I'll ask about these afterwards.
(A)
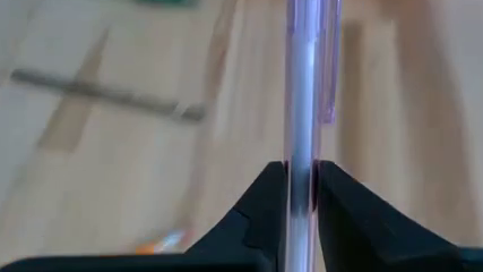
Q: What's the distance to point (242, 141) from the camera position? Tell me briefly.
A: Roughly 25.7 cm from the viewpoint.
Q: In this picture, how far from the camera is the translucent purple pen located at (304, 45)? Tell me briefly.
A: Looks like 10.1 cm.
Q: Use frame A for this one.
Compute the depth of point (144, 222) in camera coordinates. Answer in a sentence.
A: The camera is 24.1 cm from point (144, 222).
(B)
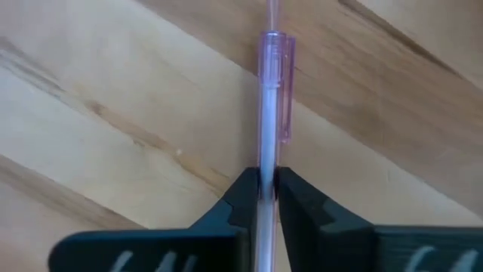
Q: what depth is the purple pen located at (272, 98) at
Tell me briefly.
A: Close to 10.1 cm.
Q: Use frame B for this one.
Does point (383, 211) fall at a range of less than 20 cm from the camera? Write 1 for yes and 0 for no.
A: 1
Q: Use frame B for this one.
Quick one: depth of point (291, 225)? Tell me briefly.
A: 7.9 cm or so.
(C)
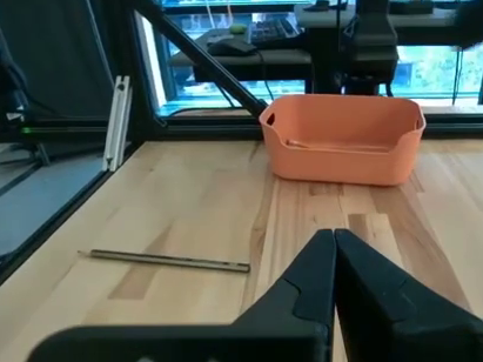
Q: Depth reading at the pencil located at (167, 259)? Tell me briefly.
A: Around 37.5 cm.
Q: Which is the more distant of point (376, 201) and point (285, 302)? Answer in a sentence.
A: I'd go with point (376, 201).
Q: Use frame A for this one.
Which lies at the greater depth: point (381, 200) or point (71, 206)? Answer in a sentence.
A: My answer is point (71, 206).
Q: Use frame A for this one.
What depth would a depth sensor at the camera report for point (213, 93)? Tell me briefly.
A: Roughly 27.5 cm.
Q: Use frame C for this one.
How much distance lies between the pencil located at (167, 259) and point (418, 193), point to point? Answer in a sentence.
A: I'd say 29.9 cm.
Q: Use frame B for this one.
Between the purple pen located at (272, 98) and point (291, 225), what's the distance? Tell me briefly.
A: Somewhere around 4.9 cm.
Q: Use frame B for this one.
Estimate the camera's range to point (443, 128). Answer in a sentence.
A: That's 10.7 cm.
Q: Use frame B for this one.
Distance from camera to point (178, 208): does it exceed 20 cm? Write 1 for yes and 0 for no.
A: 0
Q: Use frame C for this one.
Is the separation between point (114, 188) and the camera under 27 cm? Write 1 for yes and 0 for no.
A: 0
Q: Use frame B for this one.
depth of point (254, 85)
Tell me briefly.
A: 10.2 cm from the camera.
